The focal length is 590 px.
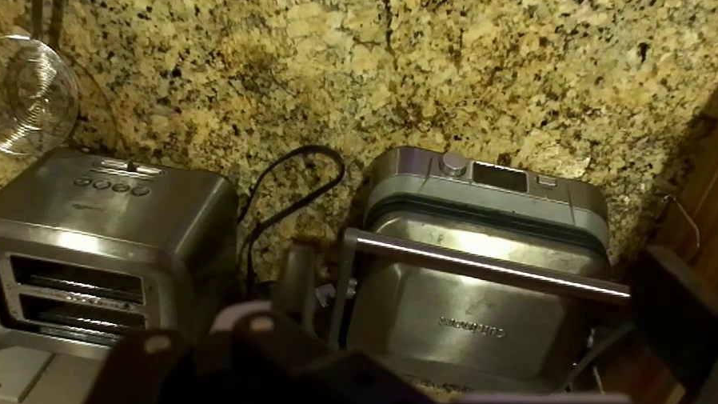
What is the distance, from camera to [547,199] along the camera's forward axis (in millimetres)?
678

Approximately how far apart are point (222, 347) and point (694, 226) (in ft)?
2.17

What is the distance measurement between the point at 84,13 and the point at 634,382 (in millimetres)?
774

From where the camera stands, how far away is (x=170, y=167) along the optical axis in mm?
758

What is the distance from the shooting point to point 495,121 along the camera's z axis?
0.69m

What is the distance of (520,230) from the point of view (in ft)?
2.12

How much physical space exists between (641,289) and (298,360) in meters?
0.10

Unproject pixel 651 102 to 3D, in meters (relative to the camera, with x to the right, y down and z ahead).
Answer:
(0.328, -0.112, 0.660)

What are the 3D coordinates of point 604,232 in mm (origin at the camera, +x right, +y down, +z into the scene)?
(280, 35, 664)

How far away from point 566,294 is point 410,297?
166 millimetres

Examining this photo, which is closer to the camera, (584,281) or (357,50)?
(584,281)

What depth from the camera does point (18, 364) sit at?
2.458ft

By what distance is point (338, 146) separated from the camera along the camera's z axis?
0.73m

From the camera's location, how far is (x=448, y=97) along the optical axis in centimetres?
68.4

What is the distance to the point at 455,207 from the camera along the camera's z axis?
2.145ft

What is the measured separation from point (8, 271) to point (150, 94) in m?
0.26

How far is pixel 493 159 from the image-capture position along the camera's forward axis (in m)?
0.71

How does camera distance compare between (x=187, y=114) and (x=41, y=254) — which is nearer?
(x=41, y=254)

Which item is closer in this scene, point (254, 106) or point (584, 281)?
point (584, 281)

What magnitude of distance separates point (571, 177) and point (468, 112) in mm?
152

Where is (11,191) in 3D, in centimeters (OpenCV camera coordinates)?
(-39.9, -1.2, 68.1)
